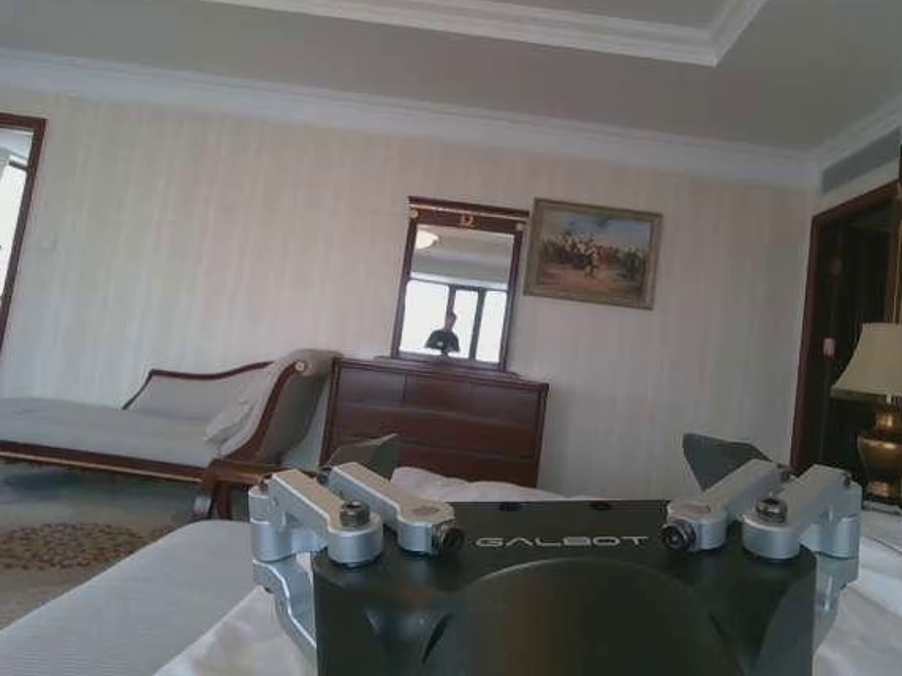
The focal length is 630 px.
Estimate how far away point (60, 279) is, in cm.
370.8
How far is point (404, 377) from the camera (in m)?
3.264
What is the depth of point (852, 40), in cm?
259.8
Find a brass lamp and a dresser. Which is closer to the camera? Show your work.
Brass lamp: at (891, 374), depth: about 242.6 cm
Dresser: at (469, 423), depth: about 324.8 cm
Compare the depths: 242.6 < 324.8
Closer: brass lamp
